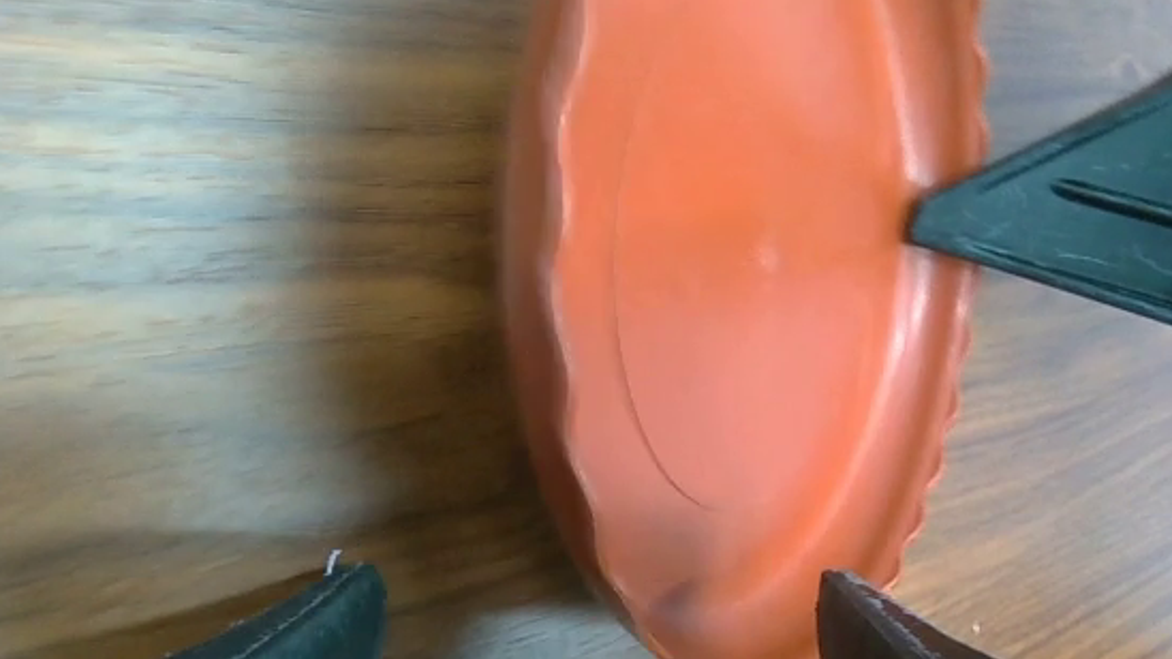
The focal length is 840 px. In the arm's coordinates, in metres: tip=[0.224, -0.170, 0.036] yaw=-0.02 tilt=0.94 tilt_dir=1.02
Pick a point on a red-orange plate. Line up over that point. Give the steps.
Red-orange plate: pixel (738, 349)
Going straight down, the gripper lands at: (526, 563)
Gap right in the image ≈ 0.034 m
Gap up in the image ≈ 0.044 m
Image right, in the arm's axes = (cos(yaw), sin(yaw)) = (cos(-0.02), sin(-0.02)) = (1.000, -0.020)
Image up, in the arm's axes = (-sin(yaw), cos(yaw)) = (0.020, 1.000)
Move = gap right × image right + gap up × image up = 0.034 × (1.000, -0.020) + 0.044 × (0.020, 1.000) = (0.035, 0.043) m
Target = tip + move = (0.224, -0.170) + (0.035, 0.043) = (0.259, -0.127) m
Distance to move = √(0.035² + 0.043²) = 0.055 m
Lined up to begin with (within 0.02 m)? 0.055 ≥ 0.02, so no
